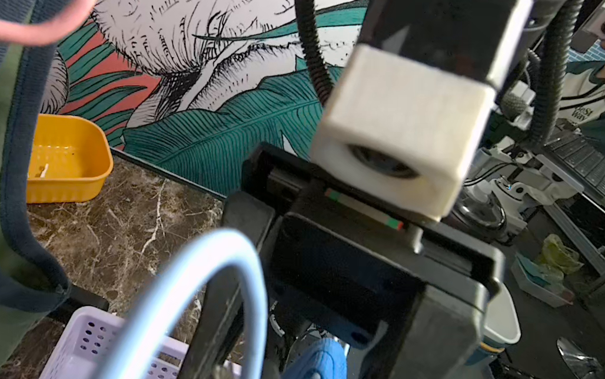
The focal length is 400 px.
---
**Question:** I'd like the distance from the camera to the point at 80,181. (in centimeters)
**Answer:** 60.7cm

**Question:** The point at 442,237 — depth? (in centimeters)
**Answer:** 15.9cm

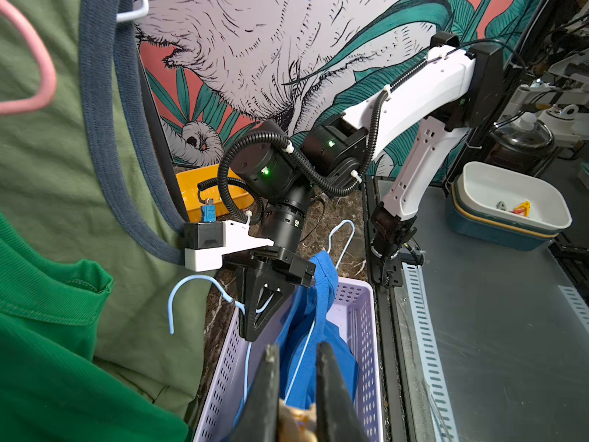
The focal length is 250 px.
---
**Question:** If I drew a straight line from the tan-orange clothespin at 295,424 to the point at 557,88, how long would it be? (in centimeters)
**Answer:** 94.8cm

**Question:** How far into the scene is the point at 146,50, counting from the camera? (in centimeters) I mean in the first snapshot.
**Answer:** 73.4cm

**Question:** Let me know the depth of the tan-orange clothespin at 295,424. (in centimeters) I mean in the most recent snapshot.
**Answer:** 6.2cm

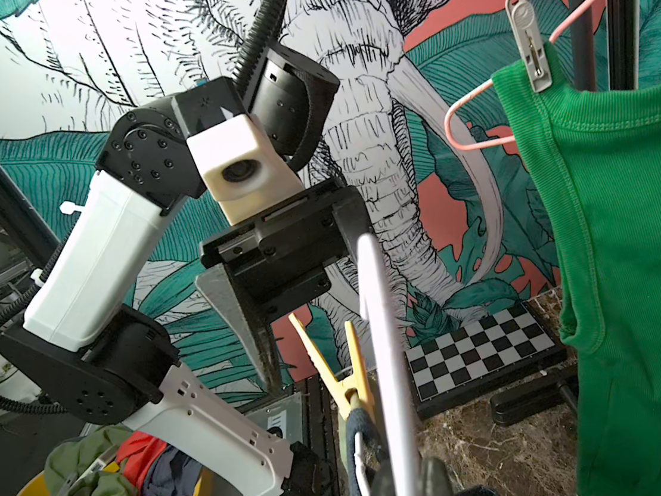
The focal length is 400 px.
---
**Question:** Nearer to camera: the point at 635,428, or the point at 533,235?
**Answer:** the point at 635,428

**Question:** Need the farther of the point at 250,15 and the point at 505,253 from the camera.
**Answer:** the point at 505,253

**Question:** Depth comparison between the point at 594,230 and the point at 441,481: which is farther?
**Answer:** the point at 594,230

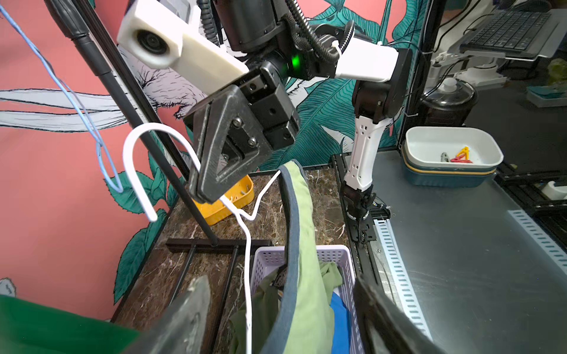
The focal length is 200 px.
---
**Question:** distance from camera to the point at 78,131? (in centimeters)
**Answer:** 58.3cm

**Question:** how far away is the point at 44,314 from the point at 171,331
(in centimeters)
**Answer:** 47.0cm

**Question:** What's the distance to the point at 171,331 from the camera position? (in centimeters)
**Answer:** 6.4cm

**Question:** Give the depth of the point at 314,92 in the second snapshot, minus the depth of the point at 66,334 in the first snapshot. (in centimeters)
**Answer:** 29.8cm

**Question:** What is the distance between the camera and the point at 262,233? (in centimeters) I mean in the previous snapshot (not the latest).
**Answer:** 24.8cm

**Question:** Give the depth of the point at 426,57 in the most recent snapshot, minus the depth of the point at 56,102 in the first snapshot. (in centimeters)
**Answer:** -15.2cm

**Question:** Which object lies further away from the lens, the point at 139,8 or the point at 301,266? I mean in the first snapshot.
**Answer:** the point at 139,8

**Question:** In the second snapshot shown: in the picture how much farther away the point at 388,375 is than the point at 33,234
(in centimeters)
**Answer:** 28.4cm

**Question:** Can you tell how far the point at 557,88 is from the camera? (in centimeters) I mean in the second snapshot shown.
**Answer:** 62.7cm

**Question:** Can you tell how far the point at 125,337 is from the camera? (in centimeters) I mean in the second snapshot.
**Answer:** 30.6cm

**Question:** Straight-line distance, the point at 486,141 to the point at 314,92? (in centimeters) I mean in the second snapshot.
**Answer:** 54.0cm

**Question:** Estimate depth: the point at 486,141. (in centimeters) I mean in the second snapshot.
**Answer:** 75.3cm

